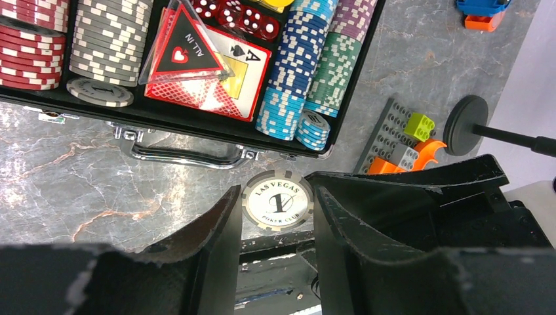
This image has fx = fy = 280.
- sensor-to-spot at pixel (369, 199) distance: 18.7 centimeters
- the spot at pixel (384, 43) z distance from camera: 34.9 centimeters
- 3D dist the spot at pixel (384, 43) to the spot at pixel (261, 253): 30.8 centimeters
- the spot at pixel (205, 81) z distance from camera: 22.9 centimeters
